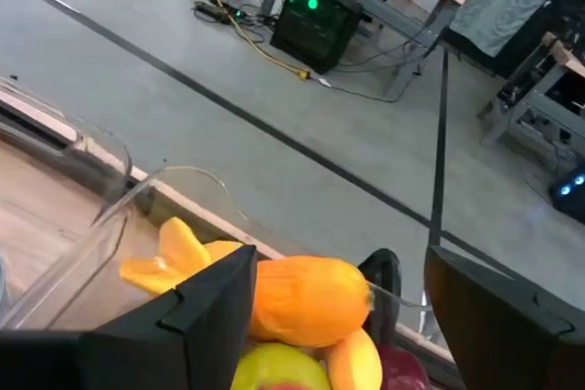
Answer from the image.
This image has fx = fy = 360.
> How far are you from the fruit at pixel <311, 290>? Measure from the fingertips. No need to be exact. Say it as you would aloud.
ten centimetres
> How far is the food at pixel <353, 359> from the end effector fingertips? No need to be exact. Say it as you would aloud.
thirteen centimetres
